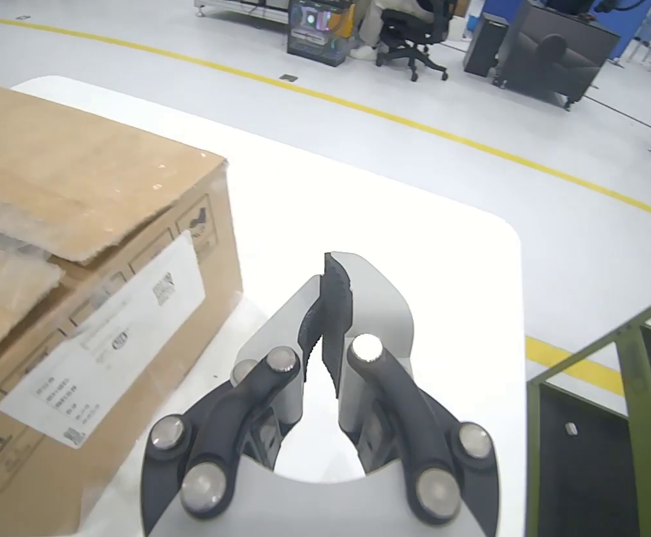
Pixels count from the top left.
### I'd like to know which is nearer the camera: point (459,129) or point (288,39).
point (459,129)

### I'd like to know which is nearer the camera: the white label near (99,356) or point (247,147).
the white label near (99,356)

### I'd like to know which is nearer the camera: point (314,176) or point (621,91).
point (314,176)

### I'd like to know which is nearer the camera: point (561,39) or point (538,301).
point (538,301)

